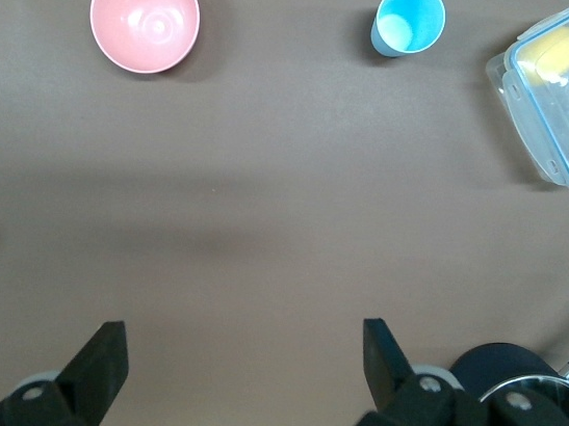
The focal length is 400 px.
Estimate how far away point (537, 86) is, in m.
0.468
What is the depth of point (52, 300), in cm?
59.1
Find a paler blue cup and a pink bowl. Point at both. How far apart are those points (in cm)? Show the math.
Paler blue cup: at (410, 20), depth ≈ 51.6 cm
Pink bowl: at (144, 7), depth ≈ 52.8 cm
Offset in the image plane ≈ 34.8 cm
Depth offset = 52.8 - 51.6 = 1.2 cm
Distance = √(offset in the image plane² + depth offset²) = √(34.8² + 1.2²) = 34.8 cm
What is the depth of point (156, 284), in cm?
58.2
